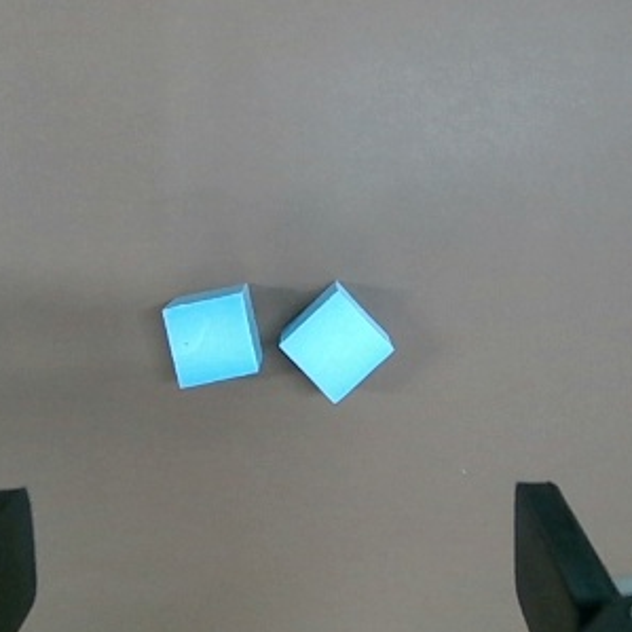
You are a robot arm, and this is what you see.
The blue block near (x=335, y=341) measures 67 millimeters across.
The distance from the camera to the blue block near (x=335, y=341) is 603 millimeters.
